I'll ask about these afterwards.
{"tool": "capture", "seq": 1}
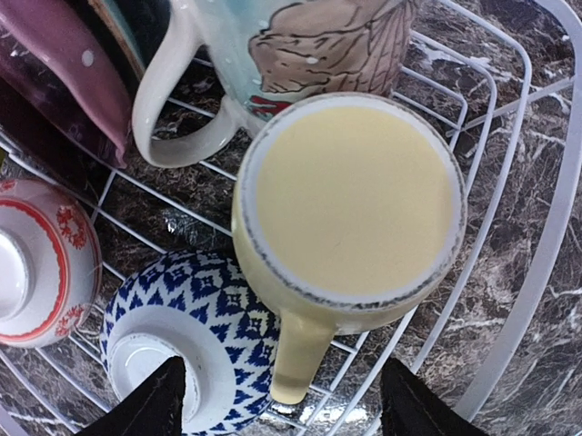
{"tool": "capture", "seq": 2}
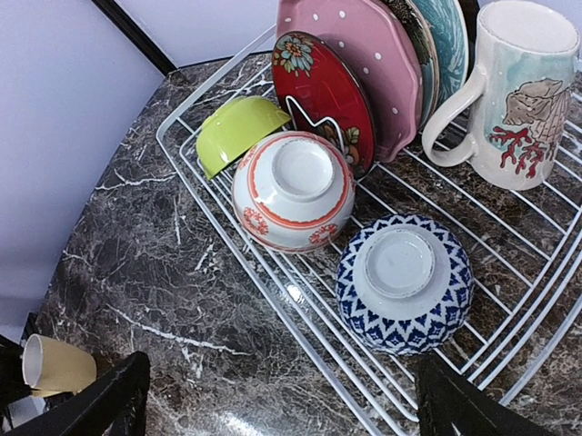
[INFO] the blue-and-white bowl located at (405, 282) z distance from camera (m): 0.188
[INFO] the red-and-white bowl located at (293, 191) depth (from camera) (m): 0.225
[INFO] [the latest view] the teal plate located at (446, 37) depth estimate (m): 0.203
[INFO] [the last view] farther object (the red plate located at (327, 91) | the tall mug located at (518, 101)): red plate
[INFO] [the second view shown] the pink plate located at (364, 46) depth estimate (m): 0.233
